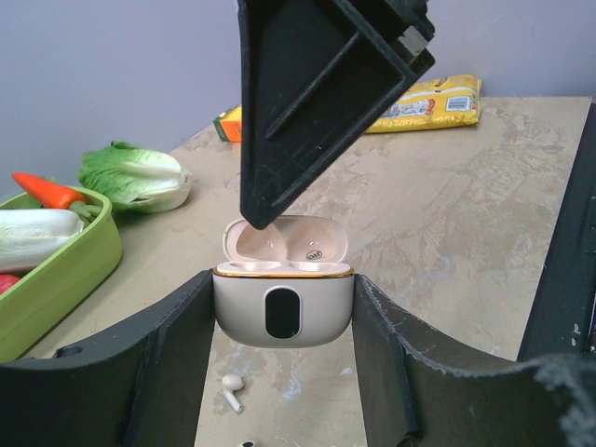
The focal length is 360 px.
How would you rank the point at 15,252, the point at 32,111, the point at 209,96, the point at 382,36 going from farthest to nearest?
the point at 209,96 > the point at 32,111 > the point at 15,252 > the point at 382,36

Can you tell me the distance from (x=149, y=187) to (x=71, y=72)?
0.27 m

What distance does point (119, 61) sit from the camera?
66.1 centimetres

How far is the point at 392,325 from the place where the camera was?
93mm

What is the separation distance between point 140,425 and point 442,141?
53.2 centimetres

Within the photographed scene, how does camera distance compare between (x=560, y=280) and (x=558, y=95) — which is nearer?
(x=560, y=280)

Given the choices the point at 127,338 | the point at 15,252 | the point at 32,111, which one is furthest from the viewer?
the point at 32,111

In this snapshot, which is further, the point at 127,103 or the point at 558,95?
the point at 127,103

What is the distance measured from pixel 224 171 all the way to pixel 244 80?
514mm

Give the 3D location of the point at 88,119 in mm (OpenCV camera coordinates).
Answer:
(-385, -190, 640)

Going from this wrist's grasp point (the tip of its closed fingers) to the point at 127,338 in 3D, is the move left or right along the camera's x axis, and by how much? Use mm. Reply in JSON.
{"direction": "left", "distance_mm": 32}

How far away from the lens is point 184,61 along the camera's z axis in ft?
2.50

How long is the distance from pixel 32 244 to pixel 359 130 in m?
0.42

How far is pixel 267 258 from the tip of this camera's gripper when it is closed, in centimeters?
1.3

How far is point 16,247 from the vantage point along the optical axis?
390mm

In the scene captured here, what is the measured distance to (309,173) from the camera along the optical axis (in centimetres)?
13.7

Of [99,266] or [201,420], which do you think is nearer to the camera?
[201,420]

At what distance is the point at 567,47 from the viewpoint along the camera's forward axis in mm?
531

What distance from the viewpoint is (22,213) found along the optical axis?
40.7 cm

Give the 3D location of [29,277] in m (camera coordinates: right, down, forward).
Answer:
(-0.287, 0.053, 0.376)

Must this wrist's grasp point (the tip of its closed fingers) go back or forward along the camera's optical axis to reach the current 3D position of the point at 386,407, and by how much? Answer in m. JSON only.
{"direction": "back", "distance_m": 0.060}

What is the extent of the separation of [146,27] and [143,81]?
0.10 m

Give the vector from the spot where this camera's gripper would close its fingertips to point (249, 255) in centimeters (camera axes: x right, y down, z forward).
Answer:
(-1.4, -1.2, 0.1)

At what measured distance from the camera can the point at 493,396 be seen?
4.6 centimetres

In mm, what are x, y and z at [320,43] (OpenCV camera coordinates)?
(6, -64, 126)

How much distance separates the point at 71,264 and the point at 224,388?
251mm

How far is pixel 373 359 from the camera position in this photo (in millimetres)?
104
